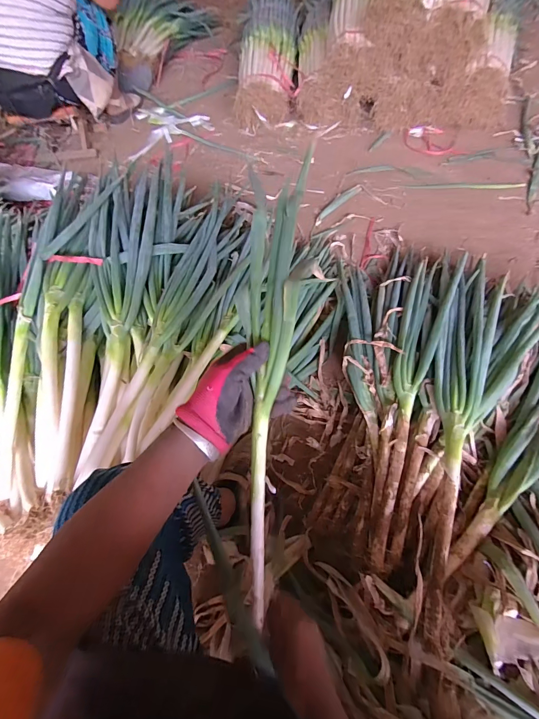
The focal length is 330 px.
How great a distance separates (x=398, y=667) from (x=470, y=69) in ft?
6.04

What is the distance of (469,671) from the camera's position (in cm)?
47.5

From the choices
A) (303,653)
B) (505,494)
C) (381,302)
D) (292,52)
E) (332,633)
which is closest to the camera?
(303,653)

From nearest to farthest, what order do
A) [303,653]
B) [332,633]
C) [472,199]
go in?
[303,653]
[332,633]
[472,199]

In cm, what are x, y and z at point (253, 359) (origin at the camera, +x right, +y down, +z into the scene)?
(-1.7, 0.0, 36.1)

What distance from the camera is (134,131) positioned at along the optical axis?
1.60 m

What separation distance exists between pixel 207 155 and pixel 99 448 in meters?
1.32

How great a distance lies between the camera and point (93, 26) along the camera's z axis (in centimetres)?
129.1

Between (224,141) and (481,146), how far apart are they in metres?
1.06

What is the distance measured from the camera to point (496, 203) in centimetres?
115.9

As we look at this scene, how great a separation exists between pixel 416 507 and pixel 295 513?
0.24 meters

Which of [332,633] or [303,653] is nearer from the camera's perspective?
[303,653]

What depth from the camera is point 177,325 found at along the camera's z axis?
722 mm

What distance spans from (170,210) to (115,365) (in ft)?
1.42

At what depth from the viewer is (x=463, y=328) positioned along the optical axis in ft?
2.60

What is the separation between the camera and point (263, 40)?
1498mm

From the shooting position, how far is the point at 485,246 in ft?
3.55

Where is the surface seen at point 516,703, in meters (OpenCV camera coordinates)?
(0.336, 0.469, 0.452)

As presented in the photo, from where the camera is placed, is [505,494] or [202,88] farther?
[202,88]

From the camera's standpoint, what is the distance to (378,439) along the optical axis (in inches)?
27.93

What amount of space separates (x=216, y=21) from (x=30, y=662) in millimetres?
2835

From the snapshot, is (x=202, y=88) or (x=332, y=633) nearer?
(x=332, y=633)

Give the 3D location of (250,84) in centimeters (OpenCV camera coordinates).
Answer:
(-7.9, -116.5, 140.7)
